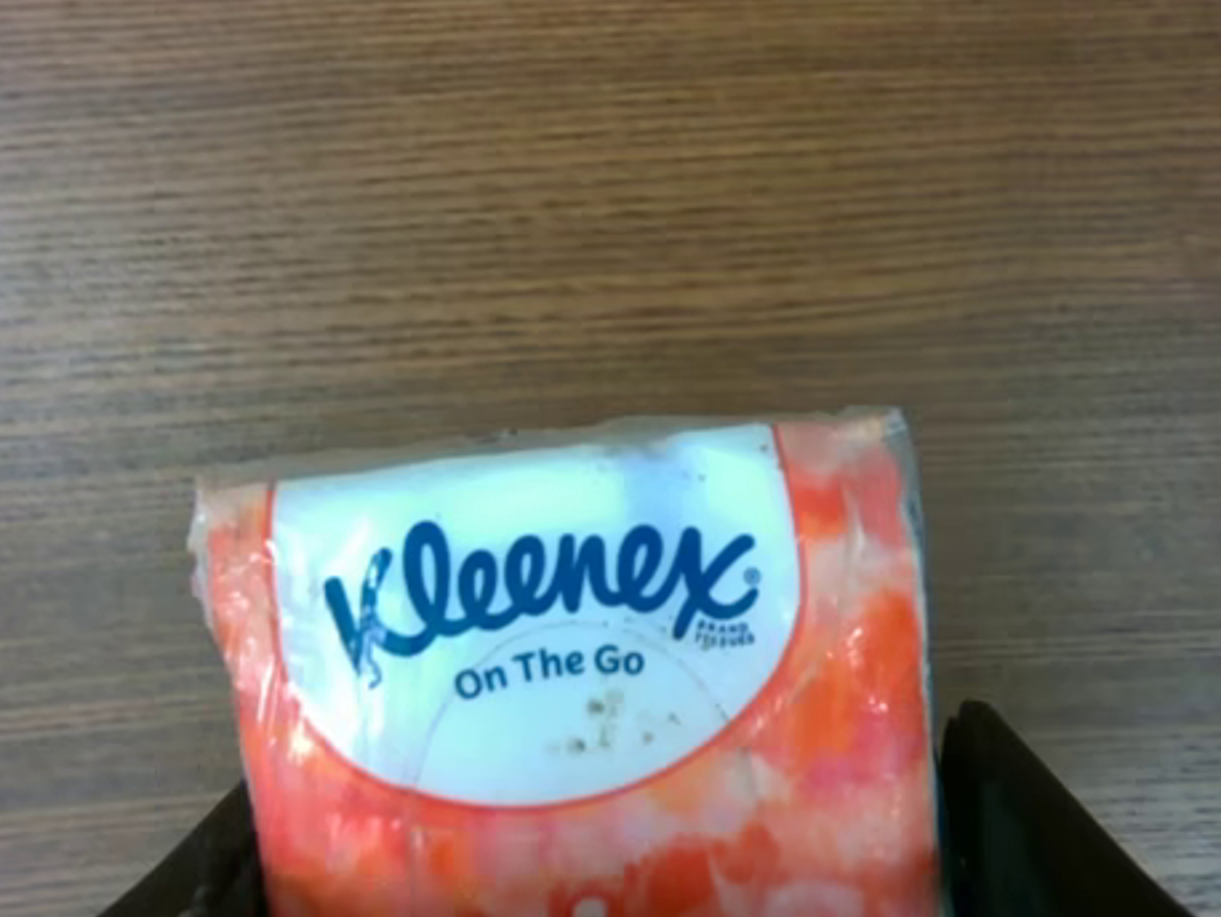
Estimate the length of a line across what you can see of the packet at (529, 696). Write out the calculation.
Actual size: about 5.3 cm
Endpoints: (238, 718), (926, 668)
Size in pixels = sqrt((926 - 238)^2 + (718 - 668)^2) = 690 px
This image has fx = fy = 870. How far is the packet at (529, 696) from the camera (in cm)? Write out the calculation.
Depth = focal length * actual size / size in pixels = 870 * 5.3 / 690 = 6.7 cm
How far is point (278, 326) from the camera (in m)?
0.168
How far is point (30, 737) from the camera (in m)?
0.168
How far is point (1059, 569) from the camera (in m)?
0.180
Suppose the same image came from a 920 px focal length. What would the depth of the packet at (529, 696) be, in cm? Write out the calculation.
Depth = focal length * actual size / size in pixels = 920 * 5.3 / 690 = 7.1 cm
